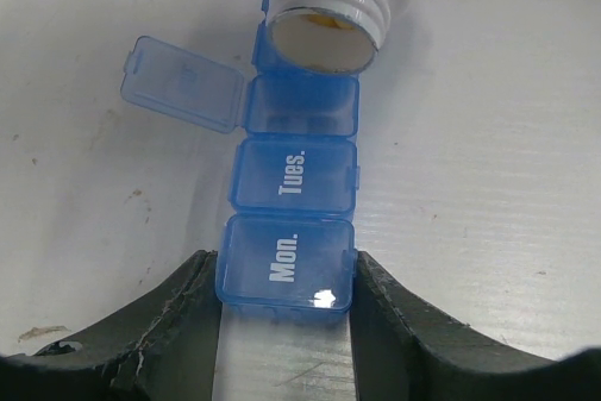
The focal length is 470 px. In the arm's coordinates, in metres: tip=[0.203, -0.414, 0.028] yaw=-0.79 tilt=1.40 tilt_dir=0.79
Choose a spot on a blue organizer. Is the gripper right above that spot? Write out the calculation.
Blue organizer: at (287, 250)
Going straight down, the gripper lands at: (286, 263)
Error right in the picture ~ 0.002 m
Error up in the picture ~ -0.004 m
Picture right, in the arm's axes = (cos(yaw), sin(yaw)) = (cos(-0.79), sin(-0.79)) = (0.704, -0.710)
Picture up, in the arm's axes = (-sin(yaw), cos(yaw)) = (0.710, 0.704)
Move = error right * picture right + error up * picture up = 0.002 * (0.704, -0.710) + (-0.004) * (0.710, 0.704) = (-0.001, -0.004) m
New position = tip + move = (0.203, -0.414) + (-0.001, -0.004) = (0.202, -0.418) m
Distance to move = sqrt((-0.001)**2 + (-0.004)**2) = 0.004 m
Lined up (within 0.02 m)? 0.004 < 0.02, so yes
